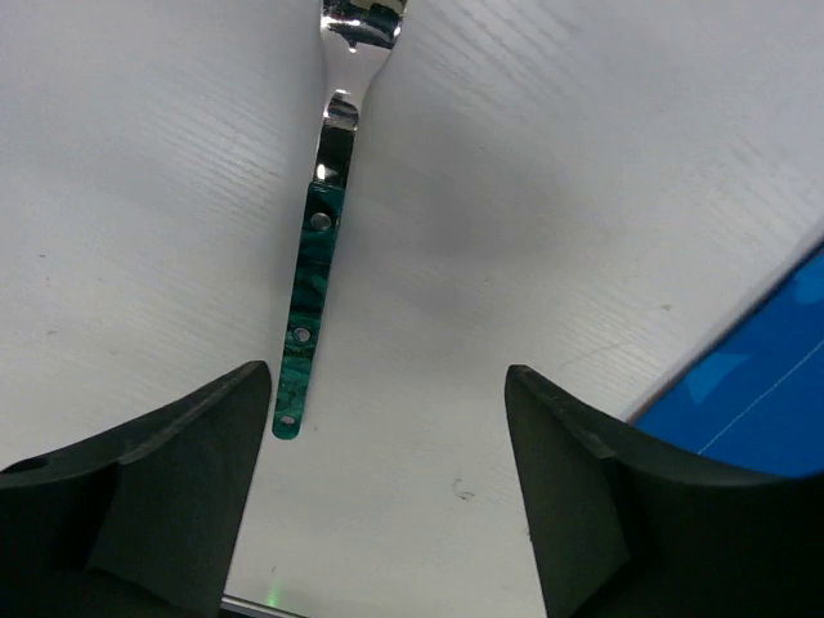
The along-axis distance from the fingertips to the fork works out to 7.6 centimeters.
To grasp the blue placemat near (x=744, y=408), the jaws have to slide right.
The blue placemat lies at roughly 22.6 centimeters from the camera.
